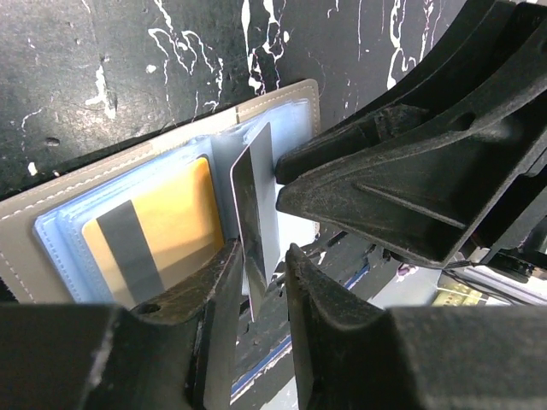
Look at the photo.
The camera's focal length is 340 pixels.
what is the distance from camera to the spot at 497,239 minus the distance to the spot at 114,182
Report lengths in cm.
=> 3
In the actual world, the spot at 255,362 is how far from the spot at 156,63 (cm)?
=> 21
Report the depth value at the spot at 239,393. Report lengths in cm.
=> 24
Which of the spot at 49,117 or the spot at 219,19 is the shorter distance from the camera?
=> spot at 49,117
For this image, determine the depth of the spot at 156,63. Report lengths in cm.
=> 12
The spot at 255,362: less than 10 cm from camera? Reply YES or NO.
=> NO.
